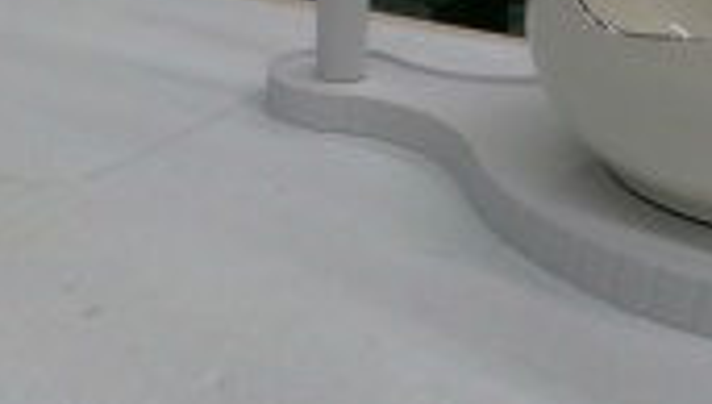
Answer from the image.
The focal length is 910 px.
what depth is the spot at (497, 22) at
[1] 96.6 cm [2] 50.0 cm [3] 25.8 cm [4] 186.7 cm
4
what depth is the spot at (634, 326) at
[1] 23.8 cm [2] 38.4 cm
1
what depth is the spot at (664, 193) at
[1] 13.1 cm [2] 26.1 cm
2
